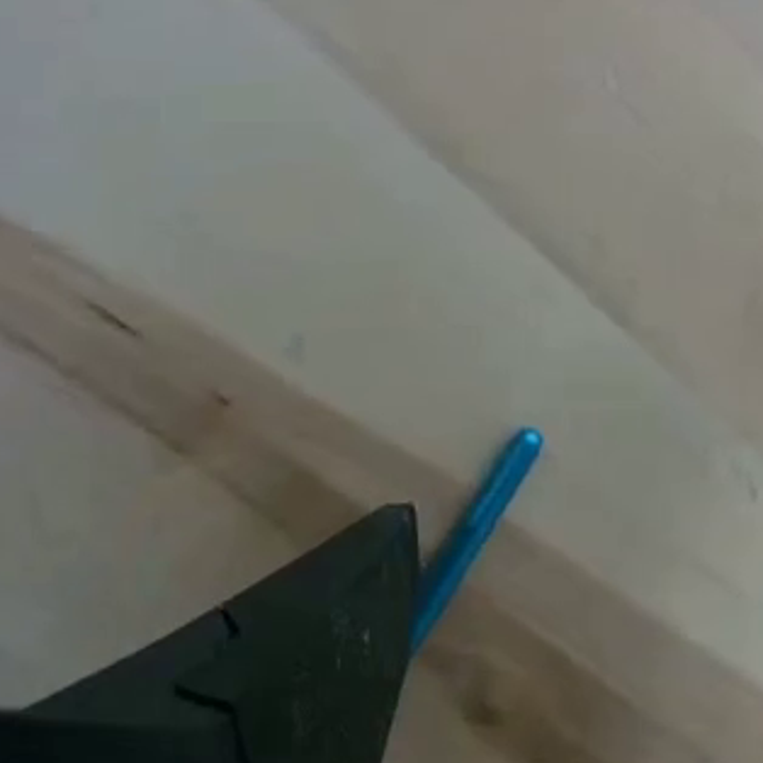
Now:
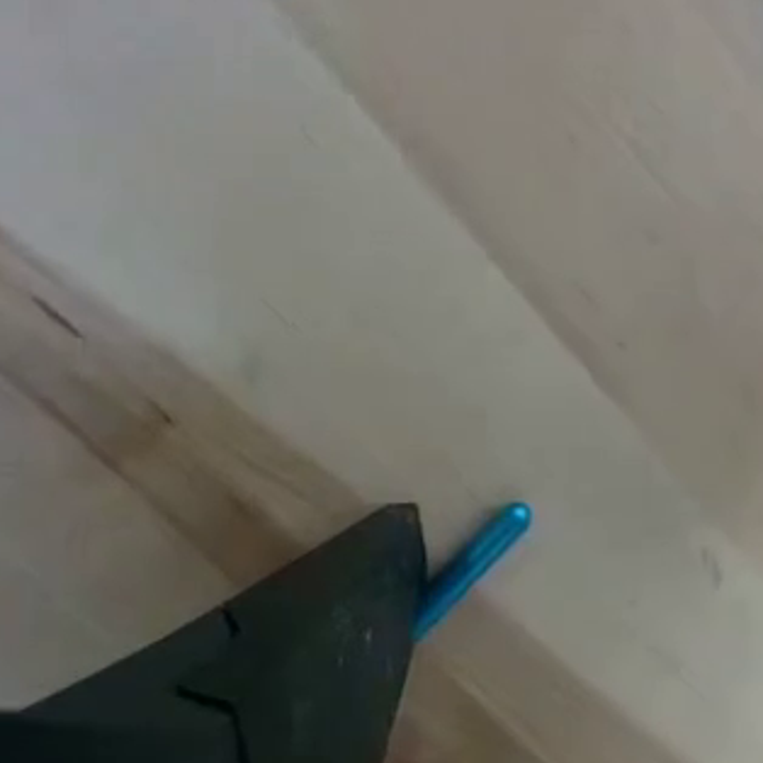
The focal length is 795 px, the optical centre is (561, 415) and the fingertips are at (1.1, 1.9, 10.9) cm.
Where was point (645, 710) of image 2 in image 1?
[696, 628]
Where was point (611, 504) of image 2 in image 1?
[634, 430]
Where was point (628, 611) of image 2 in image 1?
[664, 530]
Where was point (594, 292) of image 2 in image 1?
[600, 237]
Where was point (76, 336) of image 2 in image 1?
[131, 334]
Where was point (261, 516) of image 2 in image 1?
[318, 482]
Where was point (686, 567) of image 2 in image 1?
[716, 484]
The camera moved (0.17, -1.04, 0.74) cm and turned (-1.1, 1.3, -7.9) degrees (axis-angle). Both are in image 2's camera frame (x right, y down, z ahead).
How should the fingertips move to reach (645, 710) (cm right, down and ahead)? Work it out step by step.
Same point in image 1: (696, 628)
Lens distortion: small
Corrected for the turn = (696, 628) rotated by (1.1, -1.3, 7.9) degrees = (648, 626)
Shift in y = 626 - 710 = -84 px
Pixels from centre = 626 - 415 = 211 px
Depth = (focal length · move down - pixels from centre · move ahead) / shift = (795 · (-1.04) - 211 · 0.74) / (-84) = (-826.8 - 156.14) / (-84) = -982.94 / (-84) = 11.7 cm
Right of the camera = (x - centre x) · depth / focal length = (645 - 561) · 11.7 / 795 = 1.2 cm
Down from the camera = (y - centre y) · depth / focal length = (710 - 415) · 11.7 / 795 = 4.3 cm
Offset = (right, down, depth) - fingertips = (1.2, 4.3, 11.7) - (1.1, 1.9, 10.9) = (0.1, 2.4, 0.8) cm
Is that point where the fingertips would close? no
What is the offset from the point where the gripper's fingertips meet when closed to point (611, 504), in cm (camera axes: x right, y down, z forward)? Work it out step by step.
Same point in image 1: (634, 430)
Lens distortion: small
Corrected for the turn = (634, 430) rotated by (1.1, -1.3, 7.9) degrees = (614, 423)
Shift in y = 423 - 504 = -81 px
Pixels from centre = 423 - 415 = 8 px
Depth = (focal length · move down - pixels from centre · move ahead) / shift = (795 · (-1.04) - 8 · 0.74) / (-81) = (-826.8 - 5.92) / (-81) = -832.72 / (-81) = 10.3 cm
Right of the camera = (x - centre x) · depth / focal length = (611 - 561) · 10.3 / 795 = 0.6 cm
Down from the camera = (y - centre y) · depth / focal length = (504 - 415) · 10.3 / 795 = 1.2 cm
Offset = (right, down, depth) - fingertips = (0.6, 1.2, 10.3) - (1.1, 1.9, 10.9) = (-0.5, -0.7, -0.6) cm
Is that point where the fingertips would close? yes
